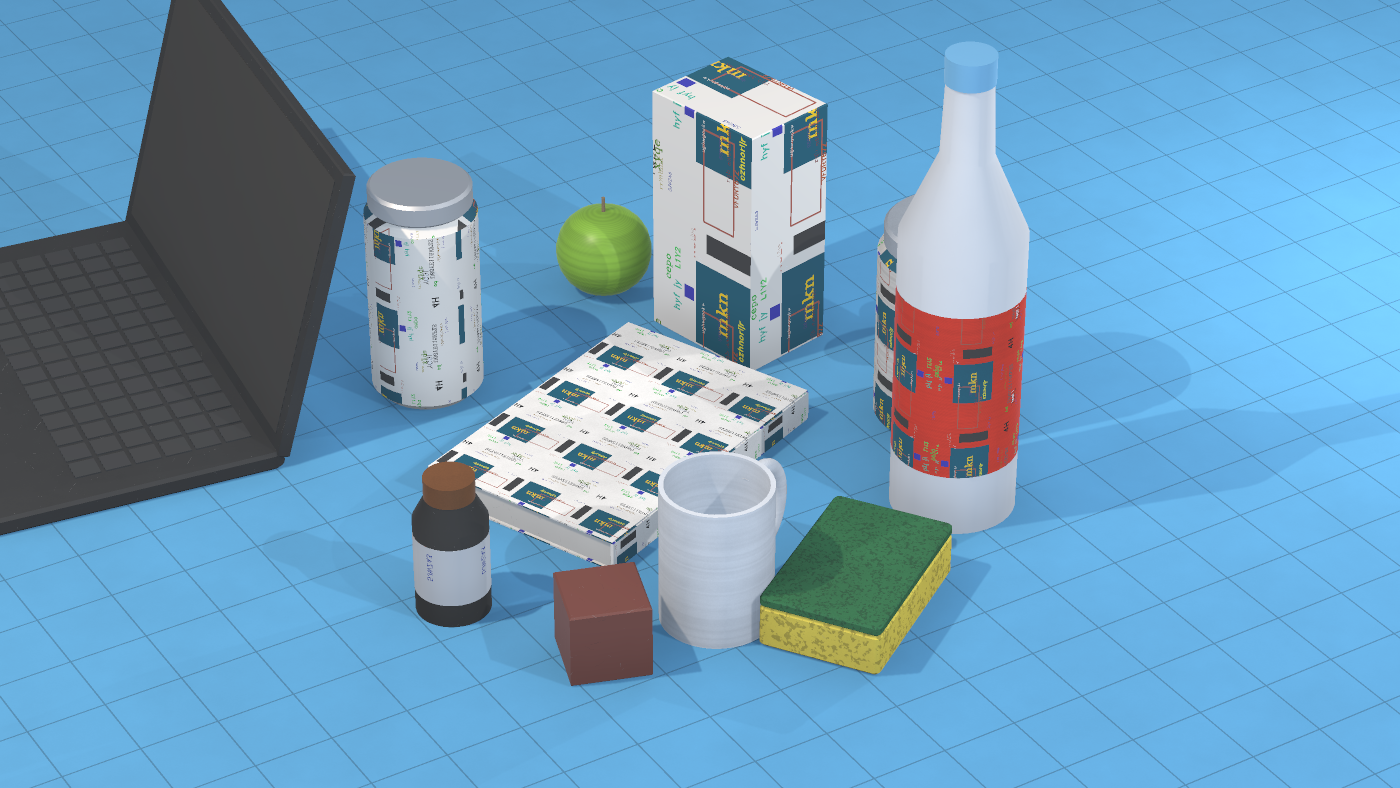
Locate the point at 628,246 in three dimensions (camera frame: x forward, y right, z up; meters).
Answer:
(2.476, -0.046, 0.095)

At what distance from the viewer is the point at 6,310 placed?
97.12 inches

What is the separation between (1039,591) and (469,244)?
411mm

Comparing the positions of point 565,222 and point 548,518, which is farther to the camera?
point 565,222

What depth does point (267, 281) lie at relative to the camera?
2347 mm

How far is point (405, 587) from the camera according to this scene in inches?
87.91

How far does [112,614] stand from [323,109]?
0.612 meters

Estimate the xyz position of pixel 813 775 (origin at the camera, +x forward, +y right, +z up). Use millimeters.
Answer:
(2086, 62, -207)

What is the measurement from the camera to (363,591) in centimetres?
222.9

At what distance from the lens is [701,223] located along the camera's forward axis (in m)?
2.405

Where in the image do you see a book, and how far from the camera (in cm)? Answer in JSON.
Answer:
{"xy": [619, 440], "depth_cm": 232.6}

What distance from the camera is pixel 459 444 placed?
2322 millimetres

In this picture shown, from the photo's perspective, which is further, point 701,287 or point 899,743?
point 701,287

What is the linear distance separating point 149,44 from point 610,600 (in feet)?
2.748

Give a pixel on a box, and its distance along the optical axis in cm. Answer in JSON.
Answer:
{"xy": [739, 212], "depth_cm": 237.3}

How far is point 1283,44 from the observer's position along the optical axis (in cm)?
280.7

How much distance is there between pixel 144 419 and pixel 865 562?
473mm

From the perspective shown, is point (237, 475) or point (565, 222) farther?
point (565, 222)

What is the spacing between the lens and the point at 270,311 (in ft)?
7.684
